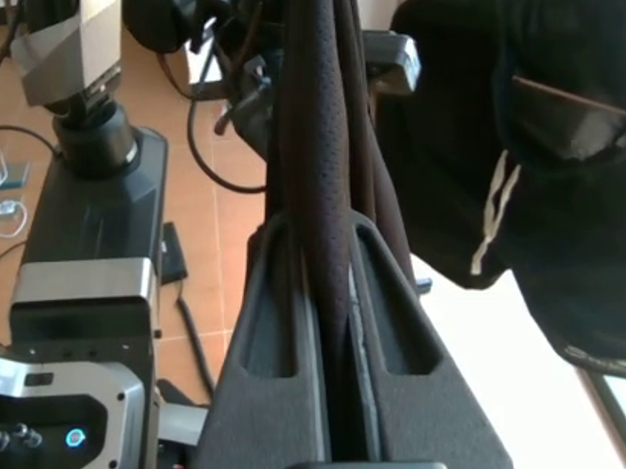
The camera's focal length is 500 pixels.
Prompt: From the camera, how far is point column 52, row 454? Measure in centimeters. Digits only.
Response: 42.0

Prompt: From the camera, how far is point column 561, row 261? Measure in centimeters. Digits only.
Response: 58.3

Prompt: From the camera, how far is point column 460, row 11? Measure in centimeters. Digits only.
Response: 49.1

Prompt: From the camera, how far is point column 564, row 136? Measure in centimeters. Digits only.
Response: 50.7

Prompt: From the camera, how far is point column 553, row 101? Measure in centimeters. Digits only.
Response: 50.6

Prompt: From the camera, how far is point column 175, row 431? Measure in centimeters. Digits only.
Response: 96.7

